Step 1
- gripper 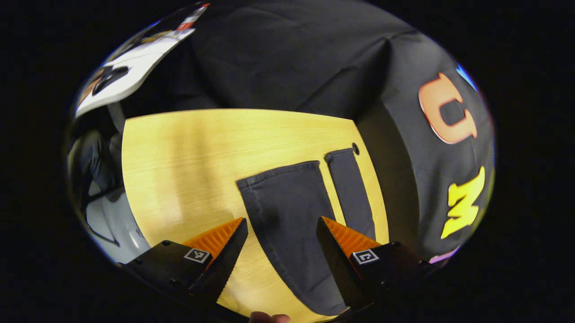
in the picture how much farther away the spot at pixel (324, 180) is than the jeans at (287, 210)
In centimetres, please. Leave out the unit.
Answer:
8.7
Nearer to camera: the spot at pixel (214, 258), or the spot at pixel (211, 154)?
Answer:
spot at pixel (214, 258)
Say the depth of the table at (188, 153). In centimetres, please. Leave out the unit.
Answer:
16.6
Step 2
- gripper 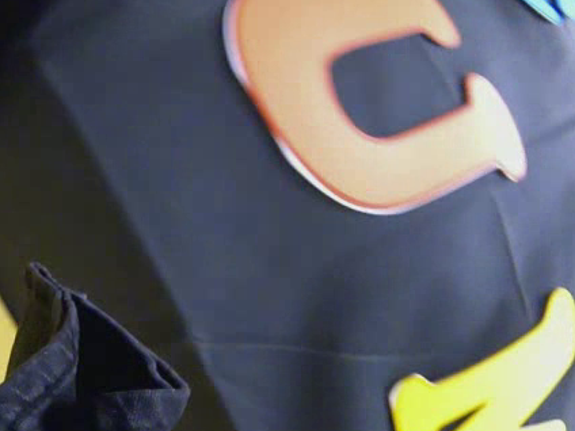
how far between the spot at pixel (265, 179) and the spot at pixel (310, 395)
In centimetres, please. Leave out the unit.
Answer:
22.7
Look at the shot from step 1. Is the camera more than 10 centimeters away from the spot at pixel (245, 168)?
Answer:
yes
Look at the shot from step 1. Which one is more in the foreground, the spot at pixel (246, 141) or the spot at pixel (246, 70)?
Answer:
spot at pixel (246, 141)
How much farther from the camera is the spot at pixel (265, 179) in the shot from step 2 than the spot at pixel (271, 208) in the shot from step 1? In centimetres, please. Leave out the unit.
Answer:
14.6
